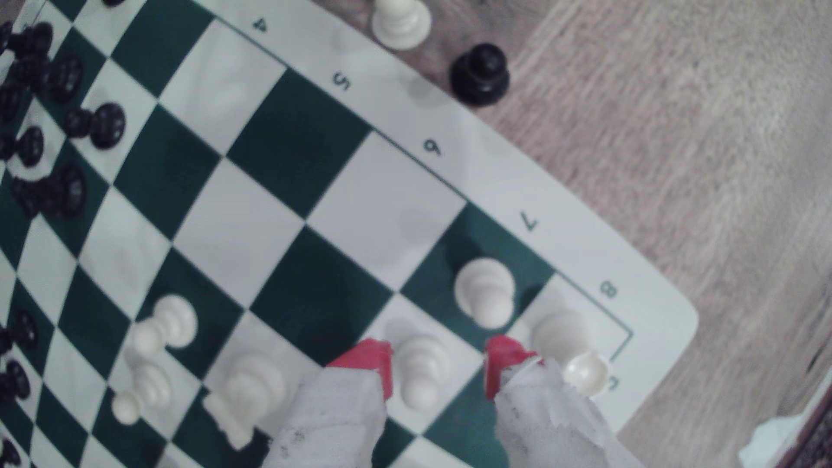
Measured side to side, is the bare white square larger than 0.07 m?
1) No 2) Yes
1
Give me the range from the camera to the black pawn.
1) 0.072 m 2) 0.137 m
2
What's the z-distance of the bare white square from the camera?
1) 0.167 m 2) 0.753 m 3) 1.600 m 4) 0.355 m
1
